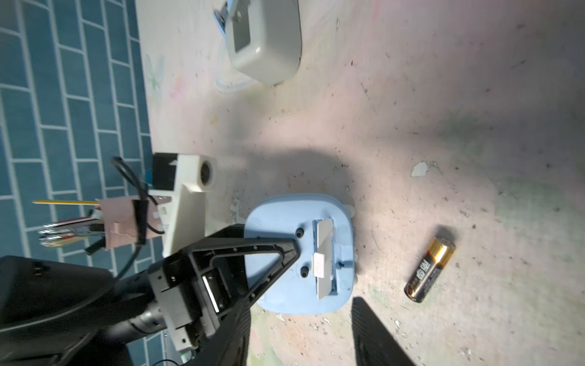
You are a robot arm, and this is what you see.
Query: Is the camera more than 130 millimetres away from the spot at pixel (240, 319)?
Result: no
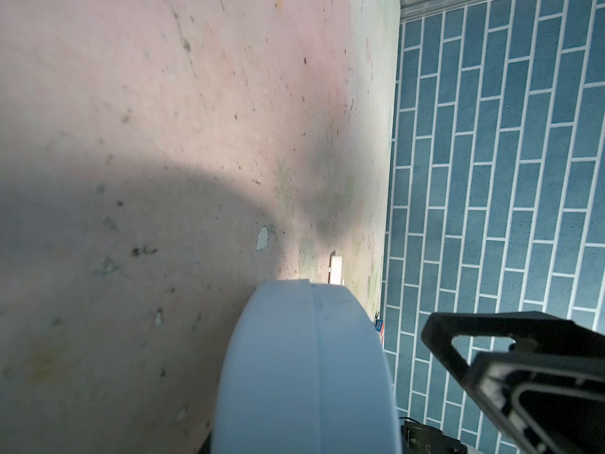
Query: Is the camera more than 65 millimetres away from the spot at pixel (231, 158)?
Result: yes
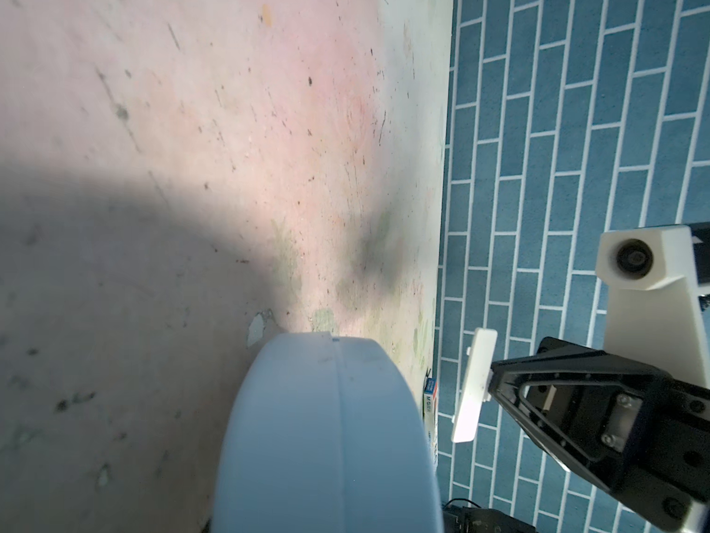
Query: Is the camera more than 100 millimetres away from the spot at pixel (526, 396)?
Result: yes
